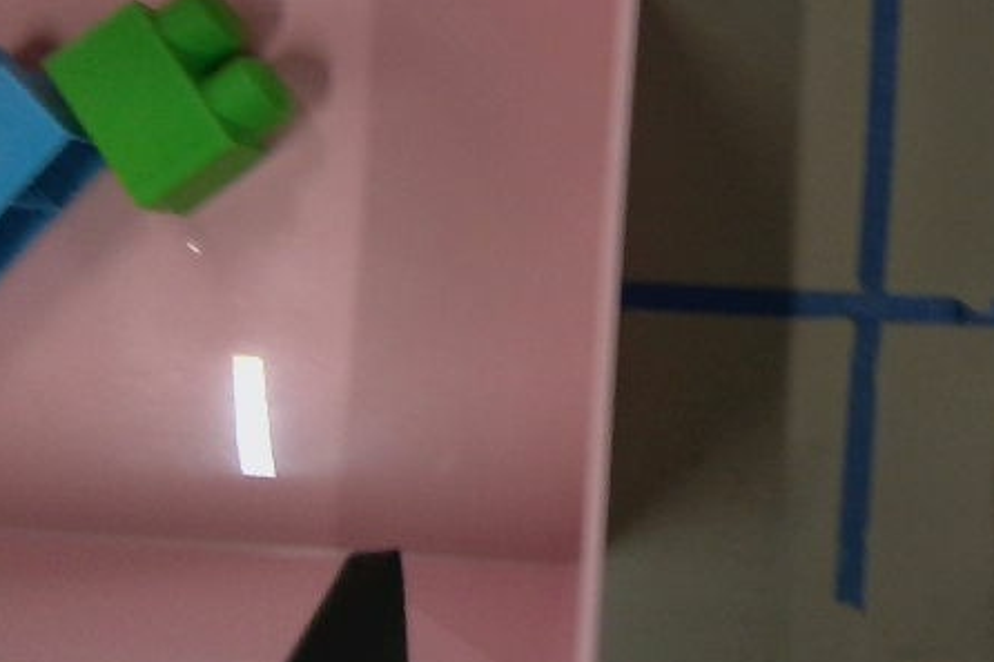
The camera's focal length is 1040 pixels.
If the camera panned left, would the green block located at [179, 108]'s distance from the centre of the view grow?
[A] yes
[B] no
B
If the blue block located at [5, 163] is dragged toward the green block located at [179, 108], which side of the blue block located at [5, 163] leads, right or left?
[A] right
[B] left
A
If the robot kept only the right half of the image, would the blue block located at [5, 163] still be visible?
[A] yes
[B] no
B
